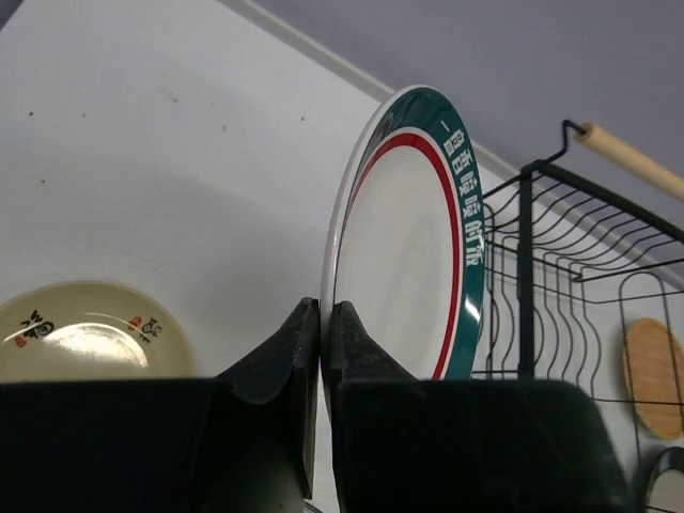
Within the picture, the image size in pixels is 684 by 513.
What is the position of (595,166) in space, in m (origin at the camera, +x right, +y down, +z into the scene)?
(0.339, -0.130, 0.560)

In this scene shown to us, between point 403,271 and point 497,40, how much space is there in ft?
1.171

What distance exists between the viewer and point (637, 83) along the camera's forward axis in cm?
44.9

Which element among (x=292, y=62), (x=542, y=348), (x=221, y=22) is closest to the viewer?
(x=221, y=22)

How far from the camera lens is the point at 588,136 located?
35.2cm

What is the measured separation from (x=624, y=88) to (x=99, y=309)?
0.563m

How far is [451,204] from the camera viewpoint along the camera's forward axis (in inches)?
9.26

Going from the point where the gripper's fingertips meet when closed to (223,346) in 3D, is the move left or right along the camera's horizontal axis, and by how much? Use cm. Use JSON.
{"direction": "left", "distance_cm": 9.7}

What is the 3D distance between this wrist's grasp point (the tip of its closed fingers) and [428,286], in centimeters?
9.5

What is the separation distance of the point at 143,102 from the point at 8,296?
195mm

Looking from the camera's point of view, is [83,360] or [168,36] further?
[168,36]

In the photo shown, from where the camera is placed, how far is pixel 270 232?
40.2 cm

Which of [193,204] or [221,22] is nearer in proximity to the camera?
[193,204]

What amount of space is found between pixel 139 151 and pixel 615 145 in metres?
0.414

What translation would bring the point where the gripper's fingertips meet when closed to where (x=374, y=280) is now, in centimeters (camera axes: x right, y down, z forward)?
(2.0, -0.8, 4.9)

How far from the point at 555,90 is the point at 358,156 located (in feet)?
1.445

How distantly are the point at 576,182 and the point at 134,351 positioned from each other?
0.424 meters

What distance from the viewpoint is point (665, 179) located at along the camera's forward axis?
0.398m

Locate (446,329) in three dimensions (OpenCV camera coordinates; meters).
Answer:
(0.059, 0.039, 0.243)

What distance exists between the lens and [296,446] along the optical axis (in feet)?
0.275

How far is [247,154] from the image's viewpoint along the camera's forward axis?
0.410 m

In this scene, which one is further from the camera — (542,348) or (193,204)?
(542,348)

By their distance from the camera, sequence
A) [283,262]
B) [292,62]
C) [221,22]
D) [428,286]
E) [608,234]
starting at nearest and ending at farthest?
[428,286], [283,262], [221,22], [292,62], [608,234]

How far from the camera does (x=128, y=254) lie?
1.106 ft

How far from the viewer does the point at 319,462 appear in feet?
1.213

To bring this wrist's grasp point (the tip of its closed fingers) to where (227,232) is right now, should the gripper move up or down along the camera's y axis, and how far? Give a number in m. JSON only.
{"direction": "up", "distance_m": 0.044}

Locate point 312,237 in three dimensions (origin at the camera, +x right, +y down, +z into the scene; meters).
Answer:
(-0.033, -0.025, 0.422)
